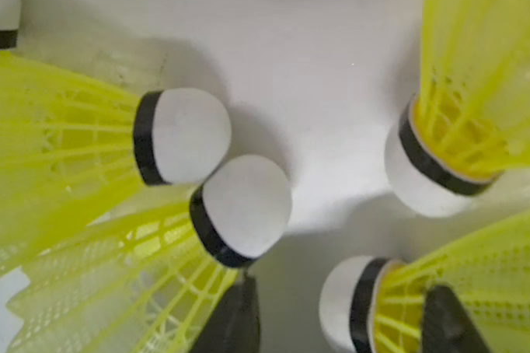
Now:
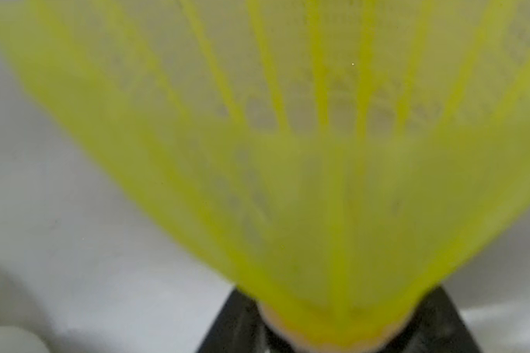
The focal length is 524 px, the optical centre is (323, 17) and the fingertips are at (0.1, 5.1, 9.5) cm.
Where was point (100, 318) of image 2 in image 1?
[264, 94]
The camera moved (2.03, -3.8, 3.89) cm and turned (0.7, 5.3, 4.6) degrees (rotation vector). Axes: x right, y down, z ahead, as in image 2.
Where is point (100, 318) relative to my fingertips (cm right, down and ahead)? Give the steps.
Same point in image 1: (264, 94)
Lens distortion: small
Without the rotation = (264, 94) rotated by (-0.7, -5.3, -4.6) degrees = (221, 108)
Parallax in y = 108 - 318 = -210 px
Pixels from centre = 108 - 17 = 91 px
Depth = (focal length * move down - pixels from centre * move ahead) / parallax = (524 * (-3.8) - 91 * 3.89) / (-210) = (-1991.2 - 353.99) / (-210) = -2345.19 / (-210) = 11.2 cm
Right of the camera: about -4.7 cm
Down from the camera: about 6.1 cm
Offset = (right, down, depth) - fingertips = (-4.7, 6.1, 11.2) - (0.1, 5.1, 9.5) = (-4.8, 1.0, 1.7) cm
Would the fingertips close on that exact spot? maybe
